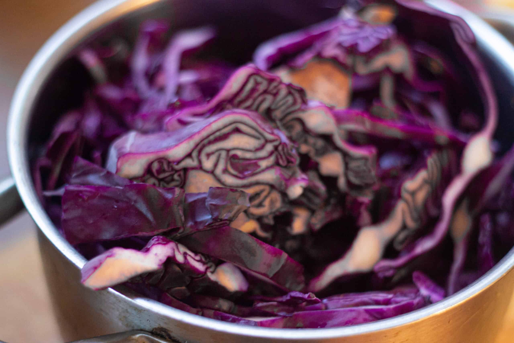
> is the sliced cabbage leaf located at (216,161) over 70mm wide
no
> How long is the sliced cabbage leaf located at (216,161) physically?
Around 78mm, longest side.
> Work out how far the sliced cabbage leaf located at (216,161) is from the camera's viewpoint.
301mm from the camera.
